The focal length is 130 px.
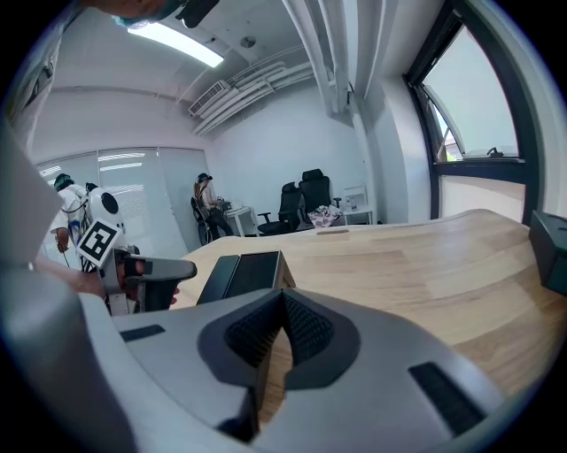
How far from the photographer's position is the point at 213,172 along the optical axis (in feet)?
9.639

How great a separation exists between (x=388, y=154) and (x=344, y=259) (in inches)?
63.02

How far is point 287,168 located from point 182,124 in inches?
99.90

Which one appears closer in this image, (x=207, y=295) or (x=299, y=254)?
(x=207, y=295)

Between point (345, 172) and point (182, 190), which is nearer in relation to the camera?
point (345, 172)

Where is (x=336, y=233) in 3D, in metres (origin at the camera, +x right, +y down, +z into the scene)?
(0.188, 0.034, 0.452)

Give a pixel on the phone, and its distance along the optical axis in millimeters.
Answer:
(219, 280), 181 millimeters

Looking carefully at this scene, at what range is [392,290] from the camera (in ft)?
0.552

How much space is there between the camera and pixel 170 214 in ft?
6.620

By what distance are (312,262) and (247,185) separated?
2709 millimetres

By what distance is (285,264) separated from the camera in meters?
0.201

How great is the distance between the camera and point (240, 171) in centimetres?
270.3

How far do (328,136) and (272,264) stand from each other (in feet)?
8.005

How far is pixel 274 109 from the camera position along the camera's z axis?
2.098m

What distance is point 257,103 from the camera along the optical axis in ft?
7.116

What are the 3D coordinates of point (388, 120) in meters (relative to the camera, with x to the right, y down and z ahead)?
(1.012, -0.987, 0.894)

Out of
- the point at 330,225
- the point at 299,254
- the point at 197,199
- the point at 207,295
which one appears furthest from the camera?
the point at 197,199

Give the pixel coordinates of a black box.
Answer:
[550,252]

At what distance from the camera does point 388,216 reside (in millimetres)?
1593
